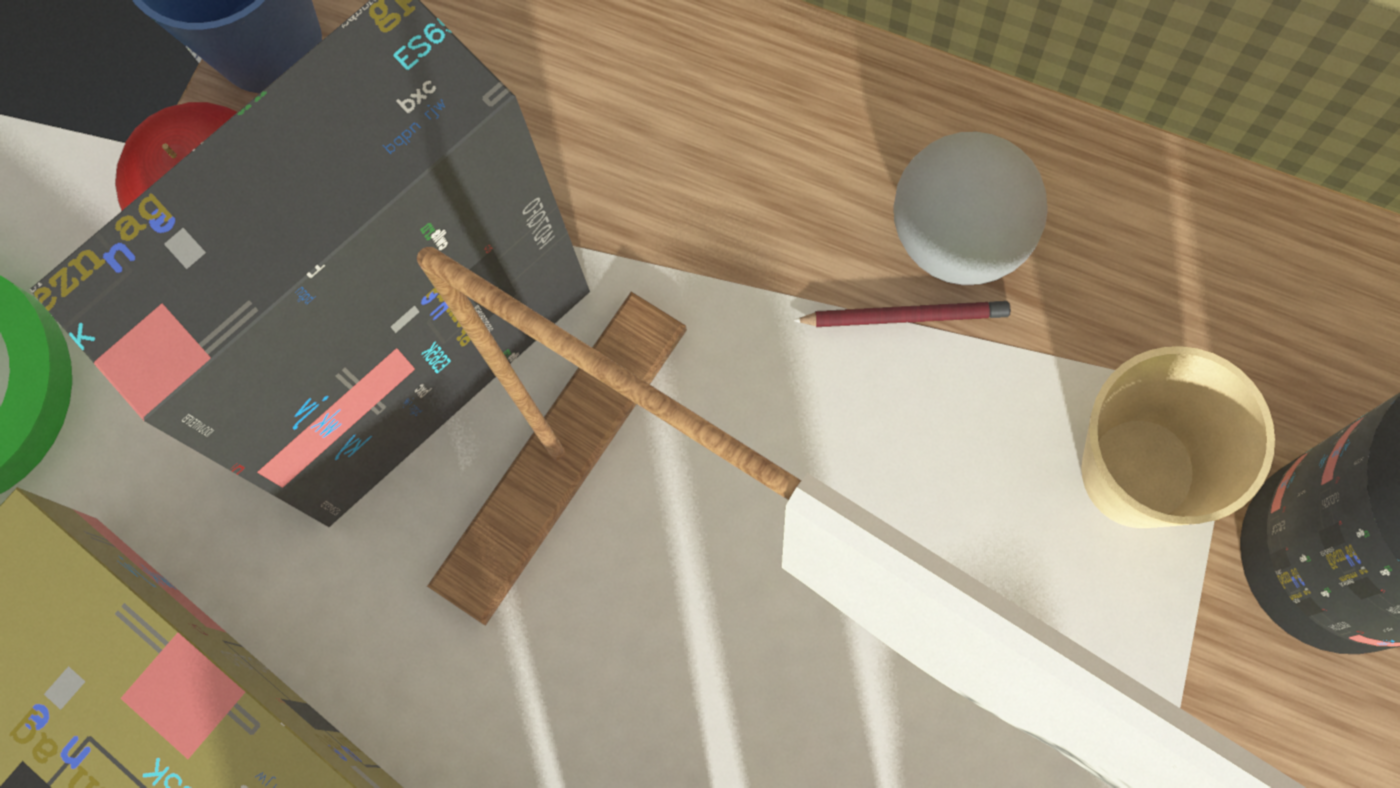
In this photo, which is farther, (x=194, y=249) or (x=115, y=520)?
(x=115, y=520)

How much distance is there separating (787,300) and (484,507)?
0.545 ft

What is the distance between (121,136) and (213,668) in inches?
29.66

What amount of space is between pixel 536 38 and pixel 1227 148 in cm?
49.5

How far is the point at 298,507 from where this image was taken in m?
0.667

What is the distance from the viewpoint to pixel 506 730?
0.690 m

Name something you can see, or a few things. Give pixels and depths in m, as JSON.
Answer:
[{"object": "pen", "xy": [907, 314], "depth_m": 0.718}, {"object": "cup", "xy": [1176, 440], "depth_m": 0.702}]

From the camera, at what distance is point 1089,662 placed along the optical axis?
15.99 inches

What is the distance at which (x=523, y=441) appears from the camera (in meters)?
0.720

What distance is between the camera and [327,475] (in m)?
0.663

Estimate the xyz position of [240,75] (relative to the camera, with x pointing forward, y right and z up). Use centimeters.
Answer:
(74.1, -21.3, 14.8)

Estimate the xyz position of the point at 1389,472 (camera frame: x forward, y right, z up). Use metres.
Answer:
(0.524, 0.226, -0.026)

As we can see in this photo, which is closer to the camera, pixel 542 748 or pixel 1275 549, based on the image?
pixel 1275 549

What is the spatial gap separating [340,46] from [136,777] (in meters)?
0.292

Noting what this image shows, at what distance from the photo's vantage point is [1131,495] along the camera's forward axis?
69.7cm

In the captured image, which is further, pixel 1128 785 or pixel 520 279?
pixel 520 279

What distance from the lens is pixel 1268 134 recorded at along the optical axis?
3.257 feet

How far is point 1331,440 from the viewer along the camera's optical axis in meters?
0.613
